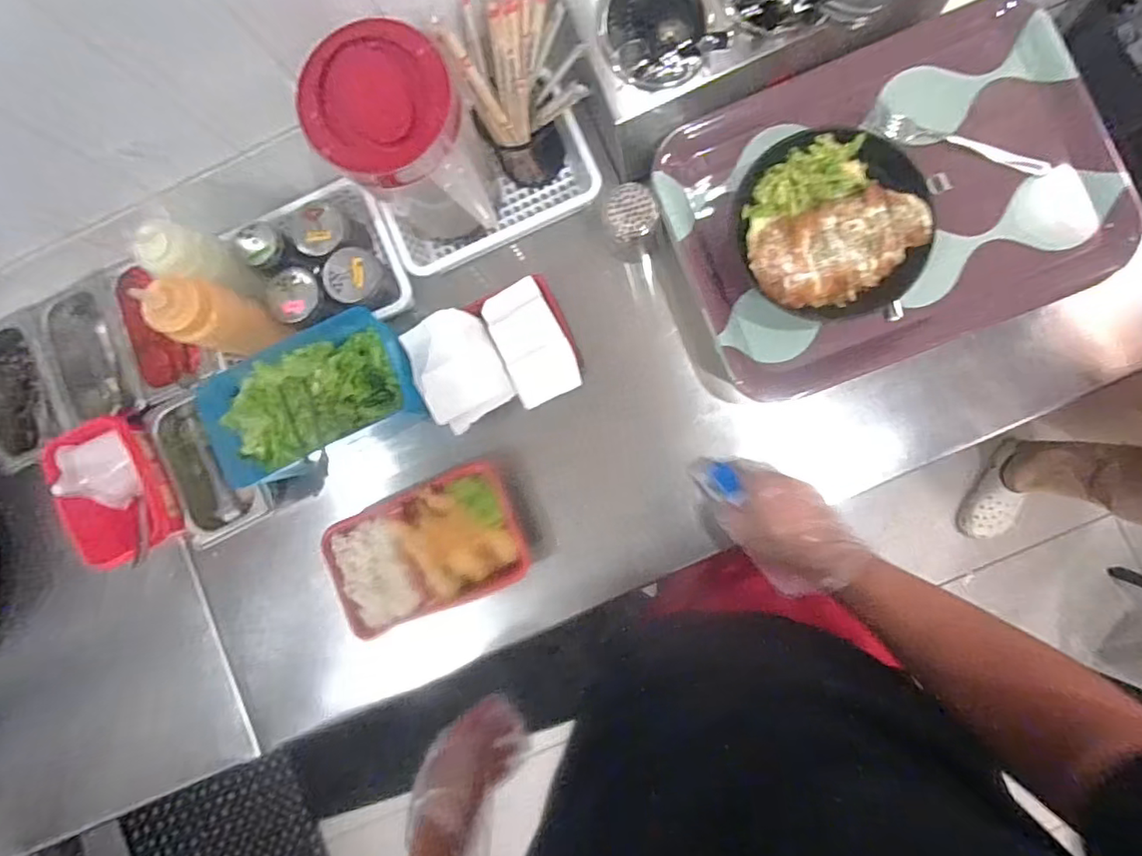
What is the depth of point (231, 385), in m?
0.619
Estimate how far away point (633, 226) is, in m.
0.636
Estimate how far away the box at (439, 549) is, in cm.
68.4
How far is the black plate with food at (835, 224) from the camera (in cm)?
57.4
